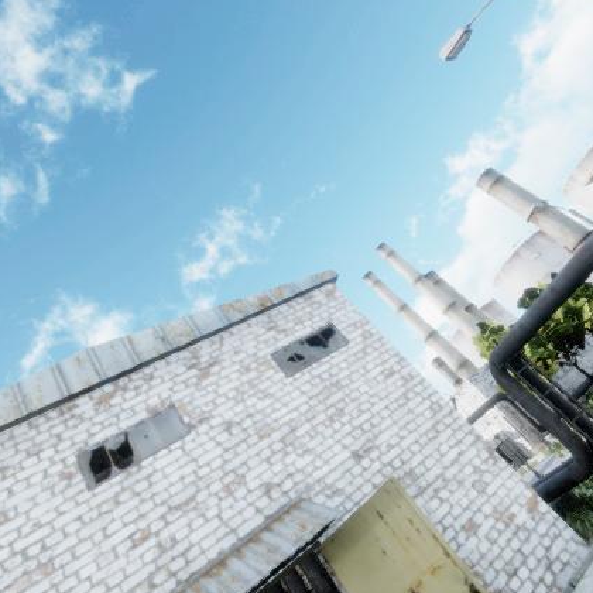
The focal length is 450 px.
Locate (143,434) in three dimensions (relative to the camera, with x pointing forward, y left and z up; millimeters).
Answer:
(17624, 5885, -5119)

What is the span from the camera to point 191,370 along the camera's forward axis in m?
14.6

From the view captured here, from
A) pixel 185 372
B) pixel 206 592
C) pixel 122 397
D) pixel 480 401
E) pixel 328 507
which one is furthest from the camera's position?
pixel 480 401

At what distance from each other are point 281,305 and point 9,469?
9.58m

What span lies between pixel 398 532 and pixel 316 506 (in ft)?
6.49

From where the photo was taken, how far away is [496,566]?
43.0ft

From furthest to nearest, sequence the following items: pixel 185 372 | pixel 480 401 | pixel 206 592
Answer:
pixel 480 401
pixel 185 372
pixel 206 592

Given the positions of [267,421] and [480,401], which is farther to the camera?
[480,401]

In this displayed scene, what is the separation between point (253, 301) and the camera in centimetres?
1663

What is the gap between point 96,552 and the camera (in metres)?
11.1

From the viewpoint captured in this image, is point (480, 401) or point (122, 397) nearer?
point (122, 397)

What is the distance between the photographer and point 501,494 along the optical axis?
14429 millimetres

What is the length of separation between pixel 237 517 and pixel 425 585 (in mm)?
4544

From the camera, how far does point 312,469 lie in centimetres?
1354

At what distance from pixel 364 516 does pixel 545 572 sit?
17.7ft

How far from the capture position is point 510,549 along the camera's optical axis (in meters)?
13.5

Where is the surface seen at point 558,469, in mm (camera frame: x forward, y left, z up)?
(18700, -9737, -6328)

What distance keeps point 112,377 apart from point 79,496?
3.17 metres

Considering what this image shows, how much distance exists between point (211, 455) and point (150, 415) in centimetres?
209

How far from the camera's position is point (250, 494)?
12695mm

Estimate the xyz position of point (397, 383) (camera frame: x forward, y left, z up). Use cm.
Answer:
(1613, -335, -284)

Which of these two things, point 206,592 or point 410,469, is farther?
point 410,469

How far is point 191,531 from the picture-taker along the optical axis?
38.8 feet
